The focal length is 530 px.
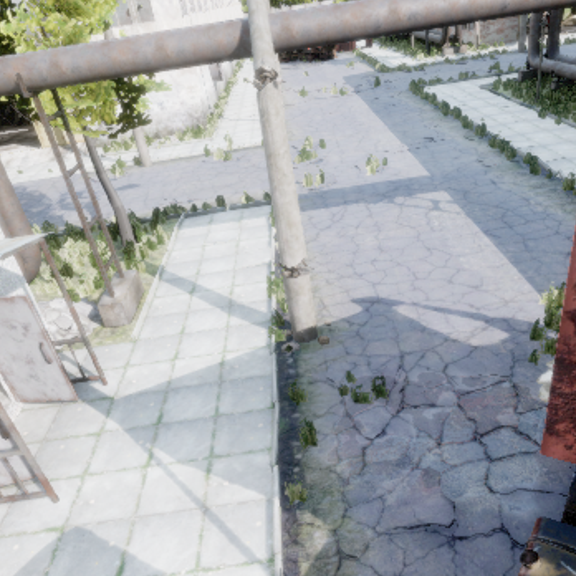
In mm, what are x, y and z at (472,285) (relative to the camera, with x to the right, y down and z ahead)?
(4059, 8, 11577)

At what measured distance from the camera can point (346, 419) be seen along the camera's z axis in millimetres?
8280

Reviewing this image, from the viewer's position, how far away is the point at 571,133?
2092cm

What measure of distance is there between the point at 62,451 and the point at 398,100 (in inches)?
1127

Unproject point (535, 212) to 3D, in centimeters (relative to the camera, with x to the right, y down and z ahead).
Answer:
(676, -195, 1464)

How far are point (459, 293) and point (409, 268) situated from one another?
170 cm

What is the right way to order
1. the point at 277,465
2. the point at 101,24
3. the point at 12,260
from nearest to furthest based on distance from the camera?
the point at 277,465 < the point at 12,260 < the point at 101,24

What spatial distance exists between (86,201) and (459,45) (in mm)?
35301

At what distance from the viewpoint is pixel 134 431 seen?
29.1 feet

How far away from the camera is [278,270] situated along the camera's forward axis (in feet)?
42.9

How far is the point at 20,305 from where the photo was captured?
8940mm

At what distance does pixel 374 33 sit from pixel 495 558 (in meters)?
8.80

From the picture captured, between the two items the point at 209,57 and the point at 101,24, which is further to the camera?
the point at 101,24

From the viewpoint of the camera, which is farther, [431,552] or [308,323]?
[308,323]

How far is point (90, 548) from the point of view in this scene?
6.76 meters

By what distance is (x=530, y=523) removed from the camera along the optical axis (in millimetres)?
5980

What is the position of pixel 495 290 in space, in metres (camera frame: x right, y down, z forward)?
(4.45, 0.11, 11.23)

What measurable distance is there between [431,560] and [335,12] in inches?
352

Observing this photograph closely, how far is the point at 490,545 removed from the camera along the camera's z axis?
5.84 metres

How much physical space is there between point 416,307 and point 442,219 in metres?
4.97

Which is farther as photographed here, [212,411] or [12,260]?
[12,260]

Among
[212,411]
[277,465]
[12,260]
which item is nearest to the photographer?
[277,465]

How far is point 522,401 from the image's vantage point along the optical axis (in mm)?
7893
